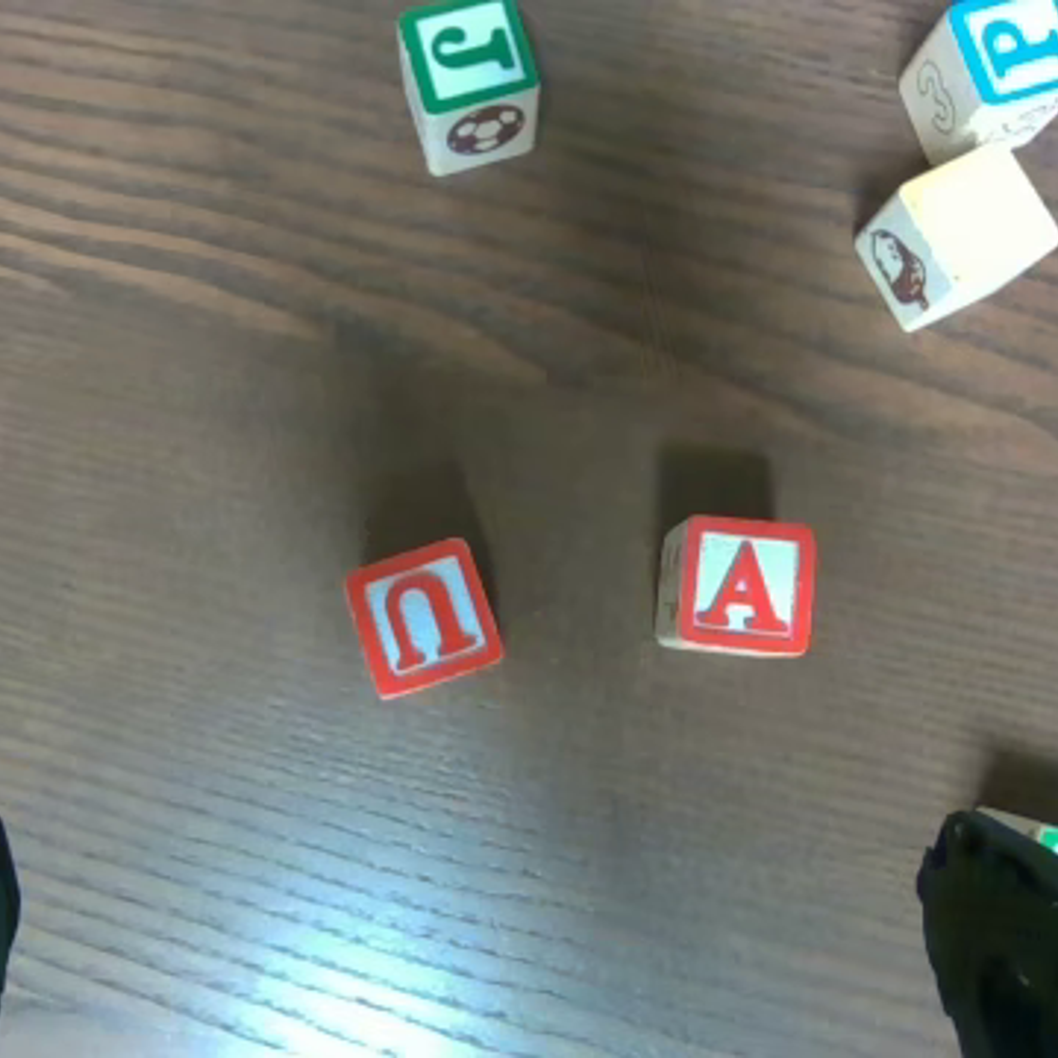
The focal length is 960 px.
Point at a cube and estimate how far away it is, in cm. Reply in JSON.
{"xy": [959, 233], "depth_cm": 22.8}
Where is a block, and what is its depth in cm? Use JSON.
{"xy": [468, 69], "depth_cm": 23.6}
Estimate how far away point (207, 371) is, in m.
0.258
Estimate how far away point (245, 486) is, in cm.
25.4
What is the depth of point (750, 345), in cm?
25.7
